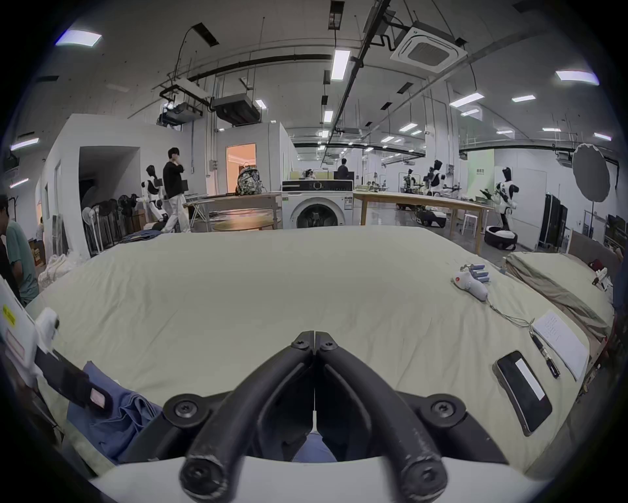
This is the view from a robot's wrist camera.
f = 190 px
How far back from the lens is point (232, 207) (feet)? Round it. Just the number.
5

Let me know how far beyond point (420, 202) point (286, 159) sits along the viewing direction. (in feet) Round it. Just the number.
18

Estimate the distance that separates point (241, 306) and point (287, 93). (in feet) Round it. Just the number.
30

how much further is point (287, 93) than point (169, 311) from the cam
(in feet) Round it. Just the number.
19

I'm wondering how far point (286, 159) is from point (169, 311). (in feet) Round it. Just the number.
25

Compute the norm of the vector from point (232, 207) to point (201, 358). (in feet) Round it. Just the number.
5

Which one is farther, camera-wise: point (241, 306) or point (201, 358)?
point (241, 306)

